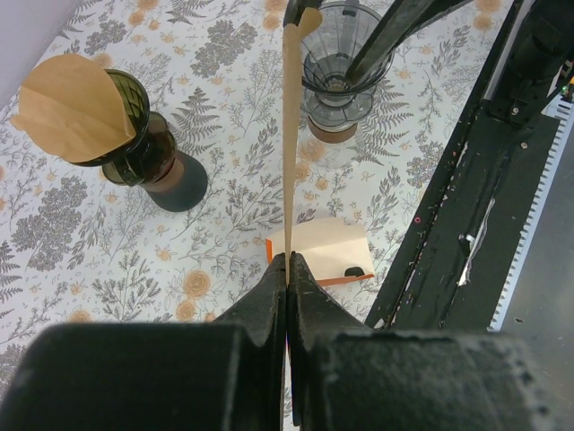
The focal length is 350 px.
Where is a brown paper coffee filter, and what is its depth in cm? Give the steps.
Location: (73, 116)
Edge pixels: (28, 133), (114, 85)
Span in pixels = √((114 − 28)² + (133 − 85)²) = 98 px
Real span ≈ 9.0 cm
Depth = focal length × real span / span in pixels = 350 × 9.0 / 98 = 32.1 cm
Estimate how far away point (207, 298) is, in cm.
49.9
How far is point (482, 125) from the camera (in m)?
0.523
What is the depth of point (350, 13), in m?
0.353
